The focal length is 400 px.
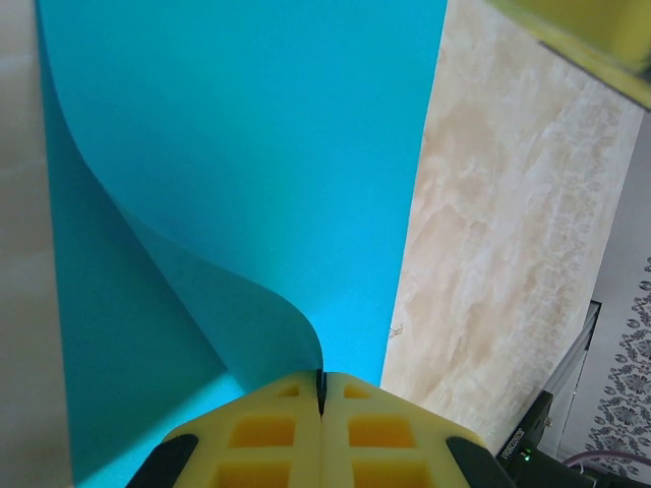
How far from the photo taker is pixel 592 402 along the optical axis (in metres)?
0.616

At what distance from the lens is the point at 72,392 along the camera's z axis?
0.244 ft

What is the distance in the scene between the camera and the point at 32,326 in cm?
6.6

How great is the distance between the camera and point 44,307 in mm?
67

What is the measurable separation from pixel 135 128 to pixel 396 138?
3.10 inches

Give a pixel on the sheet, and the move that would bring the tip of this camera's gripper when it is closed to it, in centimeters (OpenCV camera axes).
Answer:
(254, 153), offset (-1.5, -5.5, -0.4)

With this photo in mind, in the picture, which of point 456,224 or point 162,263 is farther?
point 456,224

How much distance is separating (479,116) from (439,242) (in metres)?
0.052

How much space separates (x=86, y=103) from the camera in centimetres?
6.3

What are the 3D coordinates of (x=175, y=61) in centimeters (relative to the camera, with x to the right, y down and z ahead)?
(-2.6, -3.3, 7.1)

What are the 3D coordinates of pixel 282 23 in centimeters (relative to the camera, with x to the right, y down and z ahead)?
(-0.8, -4.8, 8.5)

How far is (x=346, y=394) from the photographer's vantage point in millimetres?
79

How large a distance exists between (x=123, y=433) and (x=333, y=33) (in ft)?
0.333

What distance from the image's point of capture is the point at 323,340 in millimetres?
126

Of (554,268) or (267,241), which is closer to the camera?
(267,241)

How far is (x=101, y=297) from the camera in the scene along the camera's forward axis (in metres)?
0.073

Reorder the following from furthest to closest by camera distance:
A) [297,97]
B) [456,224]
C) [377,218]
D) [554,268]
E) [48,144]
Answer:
[554,268]
[456,224]
[377,218]
[297,97]
[48,144]

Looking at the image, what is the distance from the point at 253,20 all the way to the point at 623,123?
40.1 centimetres
